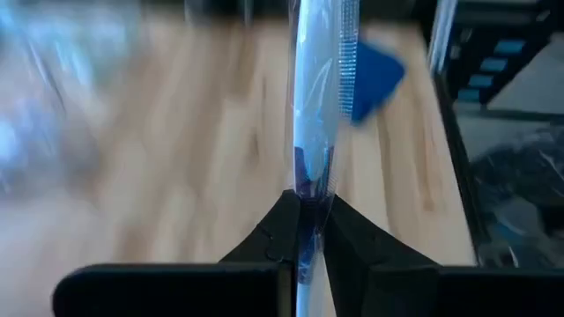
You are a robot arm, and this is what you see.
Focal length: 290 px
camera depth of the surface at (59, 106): 41.1 centimetres
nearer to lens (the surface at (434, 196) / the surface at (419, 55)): the surface at (434, 196)
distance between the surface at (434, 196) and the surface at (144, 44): 51.0 centimetres
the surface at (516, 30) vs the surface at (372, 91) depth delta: 7.2 centimetres
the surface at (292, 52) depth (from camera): 48.0 centimetres
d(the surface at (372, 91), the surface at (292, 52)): 15.1 centimetres
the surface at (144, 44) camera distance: 48.4 centimetres
